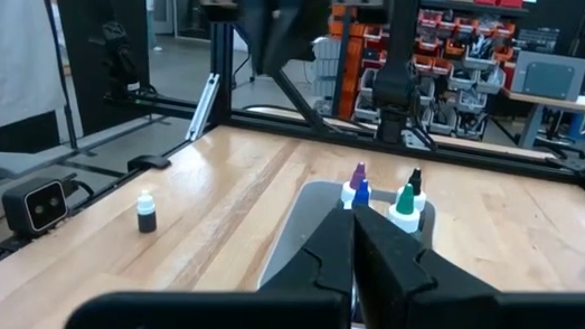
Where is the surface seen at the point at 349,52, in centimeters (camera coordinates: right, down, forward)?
(40.1, -78.6, 249.3)

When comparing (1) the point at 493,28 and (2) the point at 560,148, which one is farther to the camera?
(2) the point at 560,148

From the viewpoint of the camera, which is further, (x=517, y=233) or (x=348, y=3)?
(x=517, y=233)

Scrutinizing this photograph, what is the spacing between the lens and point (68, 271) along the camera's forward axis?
0.358 metres

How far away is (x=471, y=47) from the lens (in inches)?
78.31

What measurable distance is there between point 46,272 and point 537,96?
7.536 ft

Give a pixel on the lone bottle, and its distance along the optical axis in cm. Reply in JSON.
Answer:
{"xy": [147, 213], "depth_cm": 41.1}

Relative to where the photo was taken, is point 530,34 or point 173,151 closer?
point 173,151

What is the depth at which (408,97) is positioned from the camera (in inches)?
25.85

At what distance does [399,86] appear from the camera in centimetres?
64.8

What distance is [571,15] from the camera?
3.115 meters

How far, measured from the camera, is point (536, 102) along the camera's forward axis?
1913 millimetres

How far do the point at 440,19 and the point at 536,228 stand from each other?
6.108 ft

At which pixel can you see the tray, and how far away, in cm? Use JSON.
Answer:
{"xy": [309, 204], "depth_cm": 39.0}

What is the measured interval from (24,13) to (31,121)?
60.8cm

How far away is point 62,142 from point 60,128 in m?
0.097

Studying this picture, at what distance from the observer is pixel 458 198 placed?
0.558 meters

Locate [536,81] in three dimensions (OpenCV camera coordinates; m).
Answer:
(1.374, -0.469, 1.930)

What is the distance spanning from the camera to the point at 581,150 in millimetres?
3029
